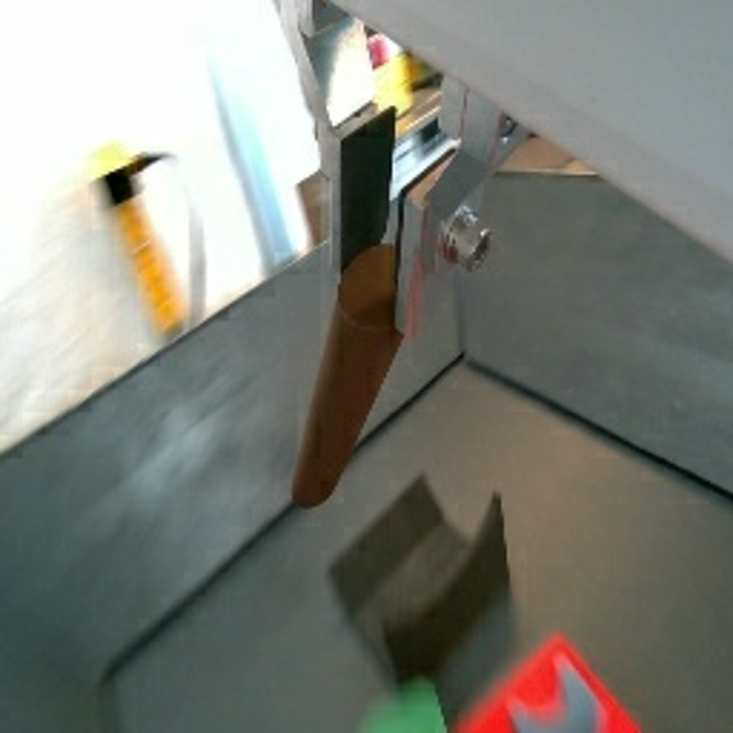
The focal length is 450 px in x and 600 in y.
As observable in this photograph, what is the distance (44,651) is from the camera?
41.5 cm

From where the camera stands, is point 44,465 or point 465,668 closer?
point 465,668

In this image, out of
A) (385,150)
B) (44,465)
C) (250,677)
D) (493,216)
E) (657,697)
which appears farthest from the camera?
(493,216)

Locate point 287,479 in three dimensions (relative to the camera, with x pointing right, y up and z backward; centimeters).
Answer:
(-8.2, -9.6, -52.3)

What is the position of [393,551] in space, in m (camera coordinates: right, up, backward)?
(0.033, -0.128, -0.420)

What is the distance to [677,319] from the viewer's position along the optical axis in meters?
0.428

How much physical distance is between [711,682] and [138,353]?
659 mm

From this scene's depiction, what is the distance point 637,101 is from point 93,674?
52.7 centimetres

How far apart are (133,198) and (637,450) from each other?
0.588 metres

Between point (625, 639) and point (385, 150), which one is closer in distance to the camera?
point (385, 150)

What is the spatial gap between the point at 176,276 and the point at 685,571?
0.621 metres

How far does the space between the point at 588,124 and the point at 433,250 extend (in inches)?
1.98

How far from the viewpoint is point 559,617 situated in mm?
352

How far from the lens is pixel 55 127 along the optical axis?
1.707 feet

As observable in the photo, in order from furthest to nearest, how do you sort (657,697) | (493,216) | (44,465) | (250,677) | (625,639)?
1. (493,216)
2. (44,465)
3. (250,677)
4. (625,639)
5. (657,697)

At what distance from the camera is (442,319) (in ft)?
2.088

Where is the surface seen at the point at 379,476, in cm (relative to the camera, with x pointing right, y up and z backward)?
(2.5, -9.3, -51.8)

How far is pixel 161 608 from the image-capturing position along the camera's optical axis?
0.458m

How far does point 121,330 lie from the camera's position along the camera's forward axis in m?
0.609

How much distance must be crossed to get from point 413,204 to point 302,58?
0.130ft

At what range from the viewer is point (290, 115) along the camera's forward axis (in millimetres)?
644

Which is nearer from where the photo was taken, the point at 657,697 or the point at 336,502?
the point at 657,697

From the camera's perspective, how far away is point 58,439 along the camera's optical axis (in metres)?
0.485
